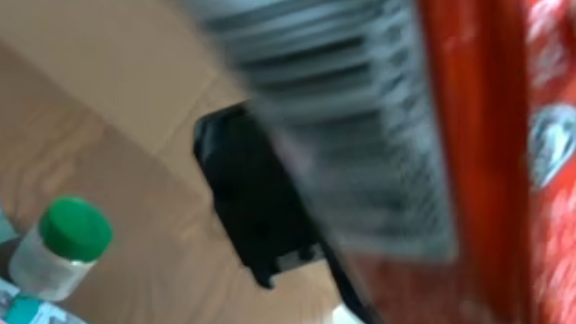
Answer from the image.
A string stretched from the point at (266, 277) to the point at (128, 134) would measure 0.800 m.
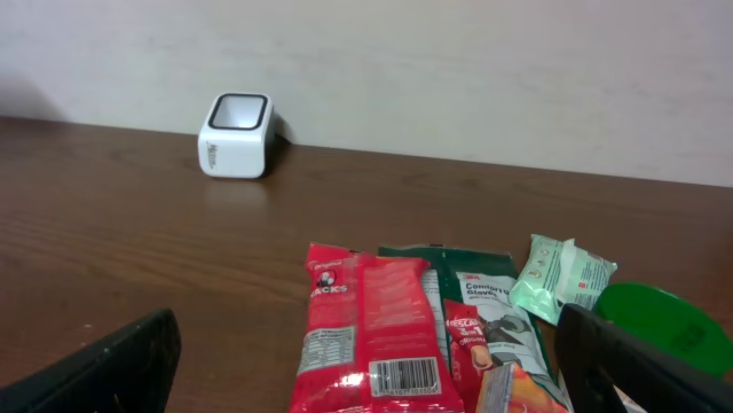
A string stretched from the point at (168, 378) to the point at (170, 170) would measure 0.505 m.
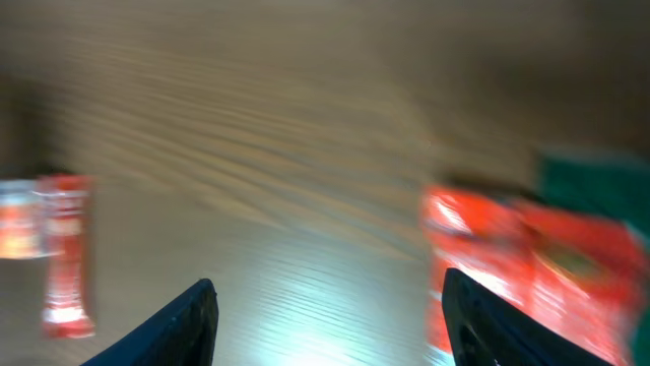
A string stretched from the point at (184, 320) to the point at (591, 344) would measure 0.203 m.
